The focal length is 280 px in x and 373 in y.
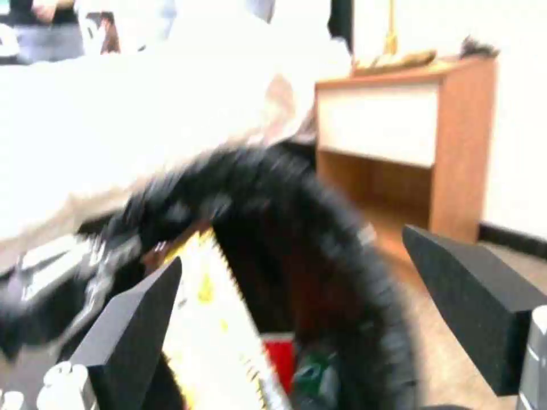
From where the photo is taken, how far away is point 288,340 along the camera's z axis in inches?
14.02

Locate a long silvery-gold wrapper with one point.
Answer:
(211,331)

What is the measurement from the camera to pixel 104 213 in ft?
2.029

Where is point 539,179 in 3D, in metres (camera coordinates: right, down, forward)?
(0.708, -0.043, 0.738)

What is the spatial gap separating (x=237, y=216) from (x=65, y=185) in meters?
0.438

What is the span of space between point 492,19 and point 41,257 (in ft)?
3.332

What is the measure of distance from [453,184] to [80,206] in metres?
0.865

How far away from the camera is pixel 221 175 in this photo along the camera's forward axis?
0.263 meters

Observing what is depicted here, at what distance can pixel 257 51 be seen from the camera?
700 mm

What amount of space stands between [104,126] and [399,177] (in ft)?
3.062

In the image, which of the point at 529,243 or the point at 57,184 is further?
the point at 529,243

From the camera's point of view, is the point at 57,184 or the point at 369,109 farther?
the point at 369,109

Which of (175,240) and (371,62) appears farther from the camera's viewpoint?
(371,62)

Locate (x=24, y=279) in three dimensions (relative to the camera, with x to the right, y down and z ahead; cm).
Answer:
(-17.1, 4.1, 19.2)

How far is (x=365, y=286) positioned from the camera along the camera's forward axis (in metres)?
0.203

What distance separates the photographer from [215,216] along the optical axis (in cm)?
27.8

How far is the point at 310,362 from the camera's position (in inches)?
12.75

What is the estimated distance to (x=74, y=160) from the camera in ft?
1.772
